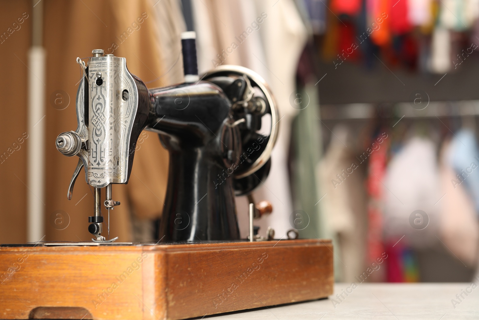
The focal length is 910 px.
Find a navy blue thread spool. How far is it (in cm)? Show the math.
Position in the image: (189, 56)
Endpoints: (188, 31), (191, 81)
Span in the image = √((191 − 188)² + (81 − 31)²) = 50 px
True span ≈ 6.1 cm
Depth = focal length × true span / span in the image = 910 × 6.1 / 50 = 111.0 cm
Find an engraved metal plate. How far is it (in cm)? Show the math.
Position in the image: (110, 120)
Endpoints: (105, 186), (111, 56)
Span in the image = √((111 − 105)² + (186 − 56)²) = 130 px
True span ≈ 13.2 cm
Depth = focal length × true span / span in the image = 910 × 13.2 / 130 = 92.4 cm
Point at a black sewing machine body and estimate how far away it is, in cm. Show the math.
Position in the image: (186, 135)
Endpoints: (79, 119), (269, 165)
Span in the image = √((269 − 79)² + (165 − 119)²) = 195 px
True span ≈ 22.3 cm
Depth = focal length × true span / span in the image = 910 × 22.3 / 195 = 104.1 cm
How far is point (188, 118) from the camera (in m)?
1.026
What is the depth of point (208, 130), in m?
1.049
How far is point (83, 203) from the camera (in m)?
1.298
